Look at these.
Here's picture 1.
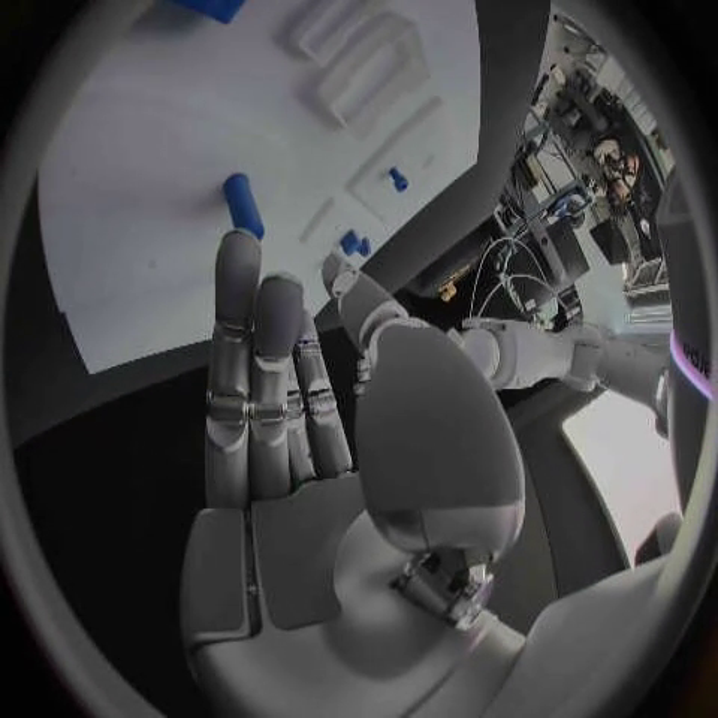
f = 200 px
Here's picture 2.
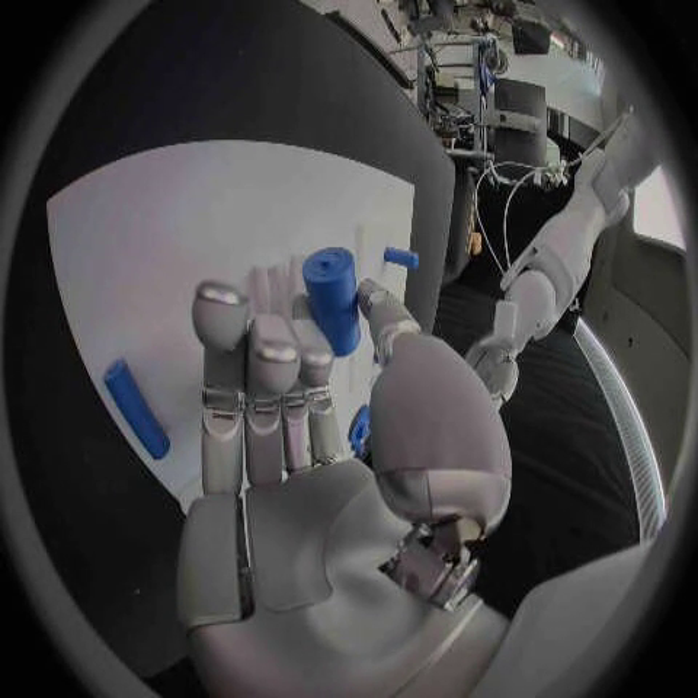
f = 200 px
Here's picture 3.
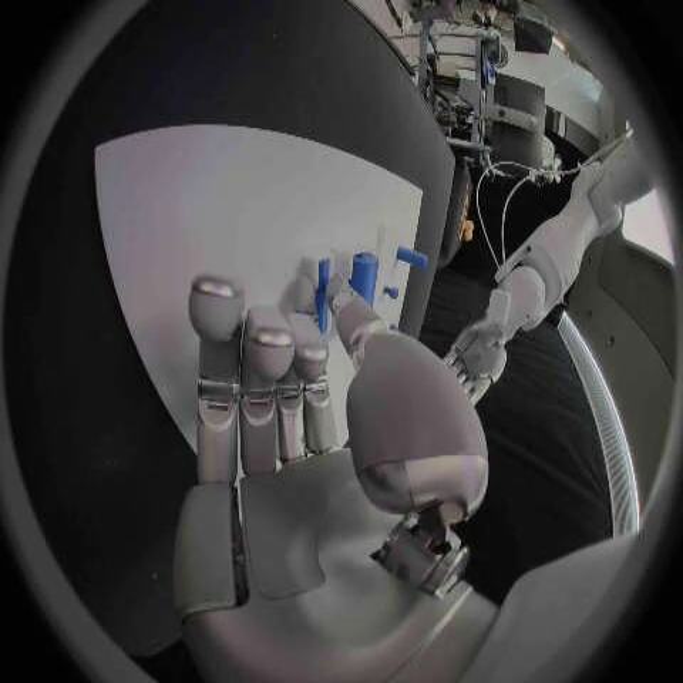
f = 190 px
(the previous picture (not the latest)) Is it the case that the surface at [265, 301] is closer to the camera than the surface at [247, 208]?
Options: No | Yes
No

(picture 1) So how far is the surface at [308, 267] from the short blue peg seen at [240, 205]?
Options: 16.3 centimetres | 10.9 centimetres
16.3 centimetres

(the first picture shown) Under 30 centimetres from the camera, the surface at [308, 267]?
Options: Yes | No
Yes

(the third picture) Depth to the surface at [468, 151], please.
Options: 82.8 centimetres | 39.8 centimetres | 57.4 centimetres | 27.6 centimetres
82.8 centimetres

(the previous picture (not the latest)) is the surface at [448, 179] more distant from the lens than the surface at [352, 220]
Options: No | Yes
Yes

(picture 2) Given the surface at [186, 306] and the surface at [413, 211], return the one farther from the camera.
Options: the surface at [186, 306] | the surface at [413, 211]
the surface at [413, 211]

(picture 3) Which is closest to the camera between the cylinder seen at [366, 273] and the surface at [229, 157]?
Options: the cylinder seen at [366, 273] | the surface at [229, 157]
the surface at [229, 157]

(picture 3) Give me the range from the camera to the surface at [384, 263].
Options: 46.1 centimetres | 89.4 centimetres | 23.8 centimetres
23.8 centimetres

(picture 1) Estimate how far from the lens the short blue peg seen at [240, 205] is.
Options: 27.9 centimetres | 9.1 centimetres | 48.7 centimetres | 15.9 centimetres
9.1 centimetres

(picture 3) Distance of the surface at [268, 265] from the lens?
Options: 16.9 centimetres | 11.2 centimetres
11.2 centimetres

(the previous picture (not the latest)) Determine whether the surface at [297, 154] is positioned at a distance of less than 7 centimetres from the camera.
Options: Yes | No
No

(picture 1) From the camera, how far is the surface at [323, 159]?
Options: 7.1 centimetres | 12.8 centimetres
12.8 centimetres

